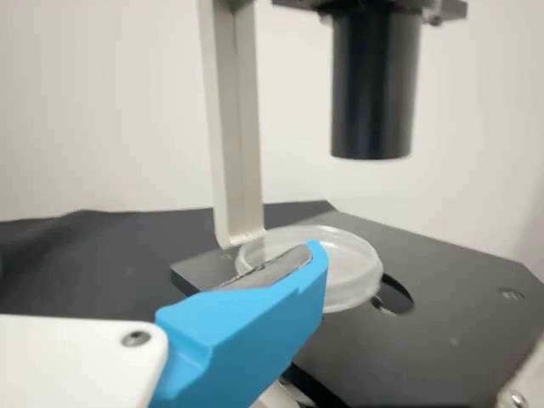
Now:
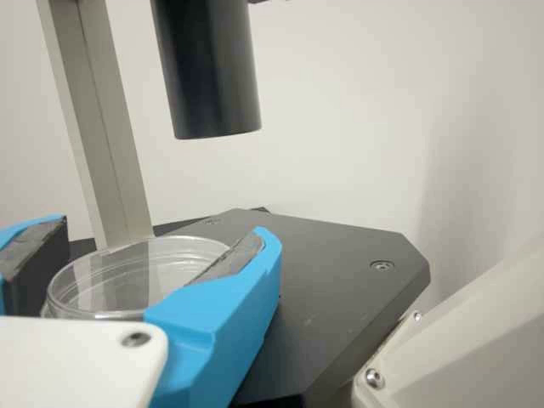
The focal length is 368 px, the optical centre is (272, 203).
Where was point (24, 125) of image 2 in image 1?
[113, 112]
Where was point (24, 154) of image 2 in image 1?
[110, 138]
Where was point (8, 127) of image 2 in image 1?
[99, 113]
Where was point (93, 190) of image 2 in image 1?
[224, 187]
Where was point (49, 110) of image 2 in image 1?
[137, 100]
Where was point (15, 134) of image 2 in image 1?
[105, 120]
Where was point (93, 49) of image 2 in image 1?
[241, 65]
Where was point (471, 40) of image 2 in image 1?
out of view
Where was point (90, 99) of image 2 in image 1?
[233, 108]
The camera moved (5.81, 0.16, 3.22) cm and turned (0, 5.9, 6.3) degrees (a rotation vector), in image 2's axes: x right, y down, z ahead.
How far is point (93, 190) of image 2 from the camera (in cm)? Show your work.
Same point in image 1: (224, 187)
Lens distortion: small
Corrected for the turn = (224, 187) rotated by (0, -5.9, -6.3) degrees = (183, 194)
Parallax in x = 183 - 93 = 90 px
Pixels from centre = 183 - 272 = -89 px
Depth = (focal length * move right - pixels from centre * move ahead) / parallax = (368 * 5.81 - (-89) * 3.22) / 90 = (2138.08 - (-286.58)) / 90 = 2424.66 / 90 = 26.9 cm
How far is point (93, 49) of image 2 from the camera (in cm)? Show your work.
Same point in image 1: (241, 65)
Lens distortion: small
Corrected for the turn = (241, 65) rotated by (0, -5.9, -6.3) degrees = (187, 69)
Parallax in x = 187 - 93 = 94 px
Pixels from centre = 187 - 272 = -85 px
Depth = (focal length * move right - pixels from centre * move ahead) / parallax = (368 * 5.81 - (-85) * 3.22) / 94 = (2138.08 - (-273.7)) / 94 = 2411.78 / 94 = 25.7 cm
